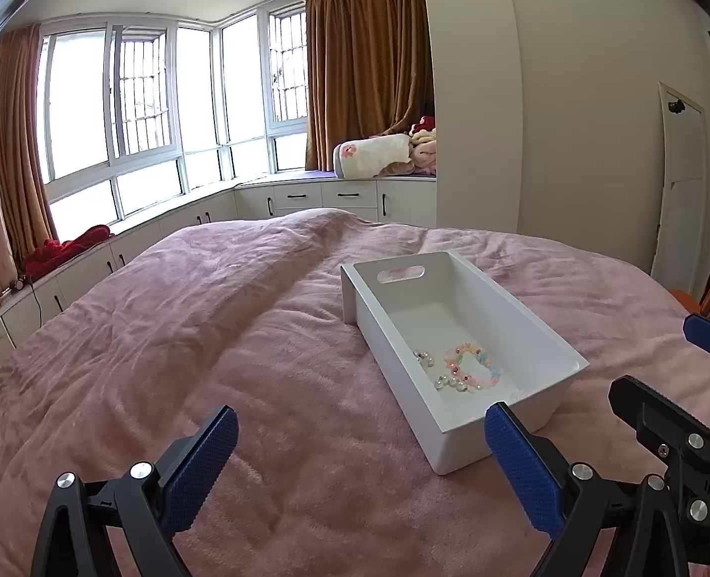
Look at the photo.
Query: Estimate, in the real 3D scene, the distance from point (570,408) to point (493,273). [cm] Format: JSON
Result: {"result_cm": 36}
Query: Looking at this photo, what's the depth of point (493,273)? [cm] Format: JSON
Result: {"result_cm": 60}
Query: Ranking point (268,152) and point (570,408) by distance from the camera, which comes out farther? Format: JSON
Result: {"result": "point (268,152)"}
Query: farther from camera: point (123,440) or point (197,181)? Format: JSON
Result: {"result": "point (197,181)"}
